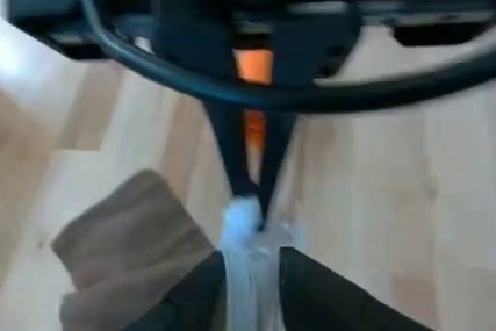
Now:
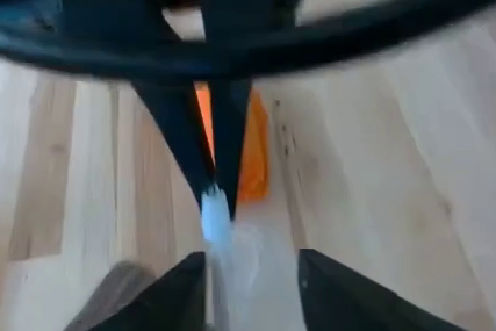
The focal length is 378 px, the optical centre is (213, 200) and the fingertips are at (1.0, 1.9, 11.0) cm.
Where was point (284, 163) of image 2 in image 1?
[305, 127]
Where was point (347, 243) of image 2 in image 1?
[337, 209]
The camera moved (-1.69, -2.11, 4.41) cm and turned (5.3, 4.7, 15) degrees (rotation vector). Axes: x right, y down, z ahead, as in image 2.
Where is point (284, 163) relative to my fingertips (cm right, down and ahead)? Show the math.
Same point in image 1: (305, 127)
Lens distortion: small
Without the rotation = (305, 127) rotated by (-5.3, -4.7, -15) degrees = (255, 147)
Shift in x = 255 - 284 = -29 px
Pixels from centre = 255 - 213 = 42 px
Depth = (focal length * move right - pixels from centre * move ahead) / shift = (378 * (-1.69) - 42 * 4.41) / (-29) = (-638.82 - 185.22) / (-29) = -824.04 / (-29) = 28.4 cm
Right of the camera = (x - centre x) * depth / focal length = (284 - 213) * 28.4 / 378 = 5.3 cm
Down from the camera = (y - centre y) * depth / focal length = (163 - 200) * 28.4 / 378 = -2.8 cm
From the fingertips = (right, down, depth) - fingertips = (5.3, -2.8, 28.4) - (1.0, 1.9, 11.0) = (4.3, -4.7, 17.4) cm
Is that point where the fingertips would close? no
